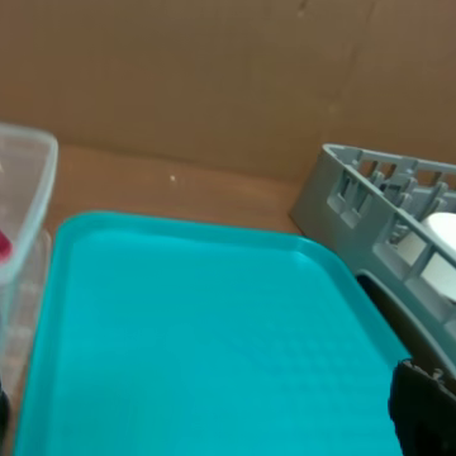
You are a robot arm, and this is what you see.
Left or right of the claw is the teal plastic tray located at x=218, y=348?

right

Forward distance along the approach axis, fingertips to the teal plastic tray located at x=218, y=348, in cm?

~18 cm

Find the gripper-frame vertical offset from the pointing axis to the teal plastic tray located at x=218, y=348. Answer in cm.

16 cm down

